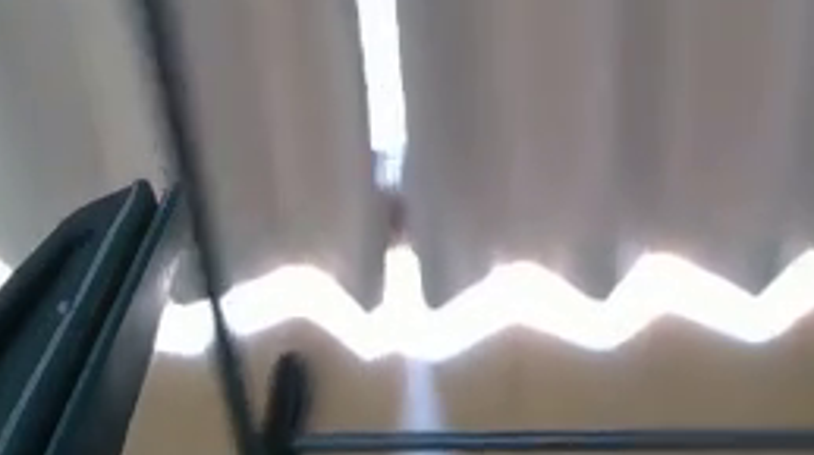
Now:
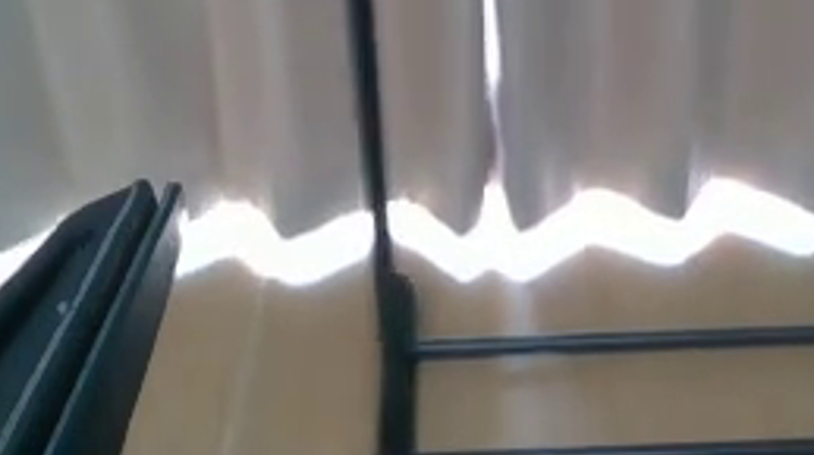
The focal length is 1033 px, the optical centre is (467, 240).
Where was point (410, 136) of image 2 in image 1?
[303, 192]
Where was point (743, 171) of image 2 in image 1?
[680, 244]
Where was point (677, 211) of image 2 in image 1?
[603, 290]
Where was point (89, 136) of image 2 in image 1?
out of view
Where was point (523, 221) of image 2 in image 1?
[434, 295]
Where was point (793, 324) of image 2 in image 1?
[725, 424]
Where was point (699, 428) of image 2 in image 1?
out of view
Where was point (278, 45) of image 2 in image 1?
[150, 105]
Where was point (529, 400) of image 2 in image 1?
out of view
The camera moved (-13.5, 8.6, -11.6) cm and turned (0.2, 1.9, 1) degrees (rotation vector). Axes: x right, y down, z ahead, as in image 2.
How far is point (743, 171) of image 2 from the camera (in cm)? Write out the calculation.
In image 1: (680, 244)
Lens distortion: small
Without the rotation = (680, 244) rotated by (-0.2, -1.9, -1) degrees = (645, 244)
Shift in x = 645 − 743 = -98 px
Pixels from centre = 645 − 467 = 178 px
Depth = (focal length × move right − pixels from centre × move ahead) ÷ shift = (1033 × (-13.5) − 178 × (-11.6)) ÷ (-98) = (-13945.5 − (-2064.8)) ÷ (-98) = -11880.7 ÷ (-98) = 121.2 cm
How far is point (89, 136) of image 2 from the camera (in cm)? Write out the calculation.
In image 1: out of view, so can't triangulate
Depth ≈ 118.8 cm
